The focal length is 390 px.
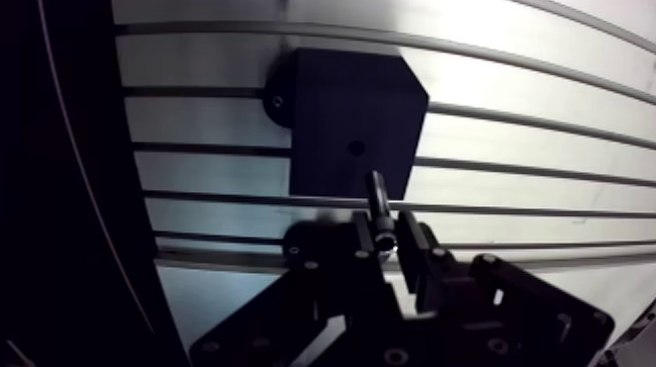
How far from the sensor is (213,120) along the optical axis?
284mm

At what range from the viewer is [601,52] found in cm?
25.5

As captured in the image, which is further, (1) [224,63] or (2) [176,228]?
(2) [176,228]

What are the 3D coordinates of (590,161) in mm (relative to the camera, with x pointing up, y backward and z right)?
(23, -324, 264)

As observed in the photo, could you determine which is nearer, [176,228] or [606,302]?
[176,228]

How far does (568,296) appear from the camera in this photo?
0.107 metres

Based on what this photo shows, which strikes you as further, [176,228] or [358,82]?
[176,228]

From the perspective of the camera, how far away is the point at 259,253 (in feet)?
1.224

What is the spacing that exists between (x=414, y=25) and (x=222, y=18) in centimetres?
13.0

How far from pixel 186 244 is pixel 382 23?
27.0 cm

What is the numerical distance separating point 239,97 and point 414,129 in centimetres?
13.2

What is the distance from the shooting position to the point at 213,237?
0.362 m

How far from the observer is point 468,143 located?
30.7 cm

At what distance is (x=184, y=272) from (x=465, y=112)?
0.303 meters

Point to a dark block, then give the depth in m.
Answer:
(356,121), 0.213 m

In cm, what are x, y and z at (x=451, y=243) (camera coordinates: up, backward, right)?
(-6.0, -38.0, 12.6)

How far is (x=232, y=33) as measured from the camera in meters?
0.244

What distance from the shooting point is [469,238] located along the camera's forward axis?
37.6cm
